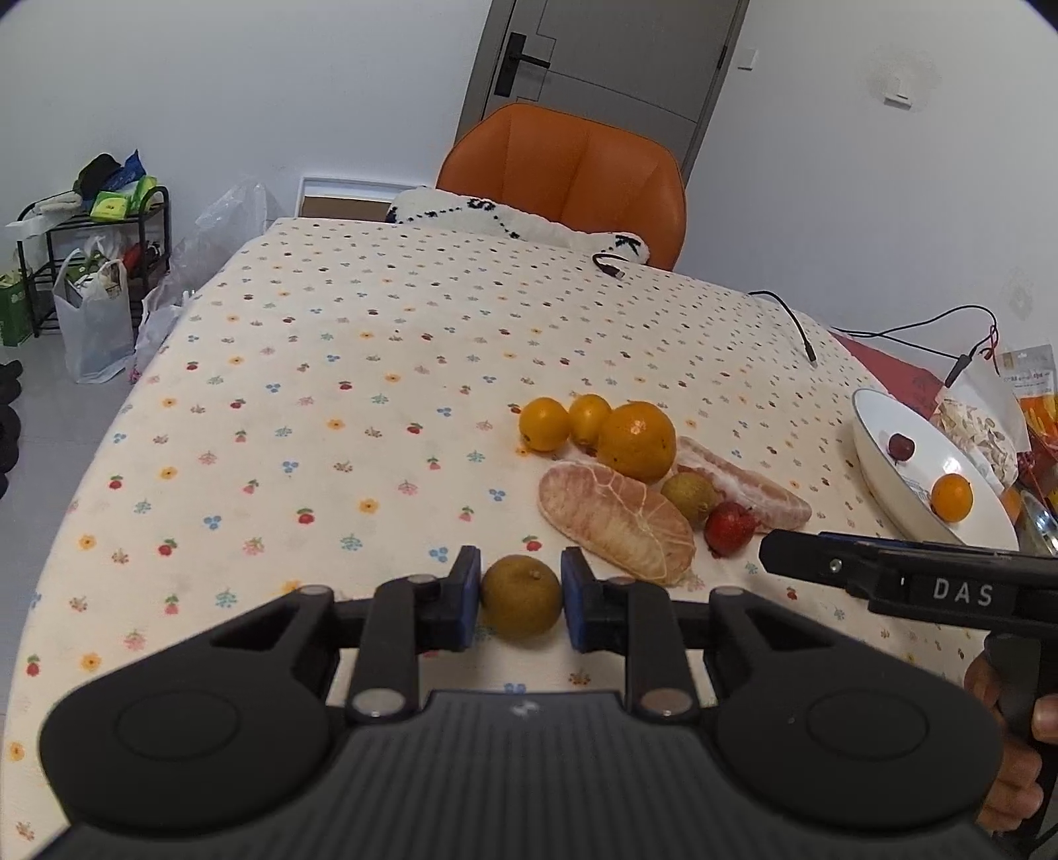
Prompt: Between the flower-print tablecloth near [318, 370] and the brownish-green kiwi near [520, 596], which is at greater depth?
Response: The flower-print tablecloth.

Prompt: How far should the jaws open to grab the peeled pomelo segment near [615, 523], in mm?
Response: 36 mm.

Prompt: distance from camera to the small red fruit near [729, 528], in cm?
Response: 20.9 cm.

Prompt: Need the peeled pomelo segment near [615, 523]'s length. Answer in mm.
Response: 73 mm.

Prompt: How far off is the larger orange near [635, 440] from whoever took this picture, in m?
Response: 0.219 m.

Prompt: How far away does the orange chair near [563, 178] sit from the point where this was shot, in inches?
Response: 34.8 in.

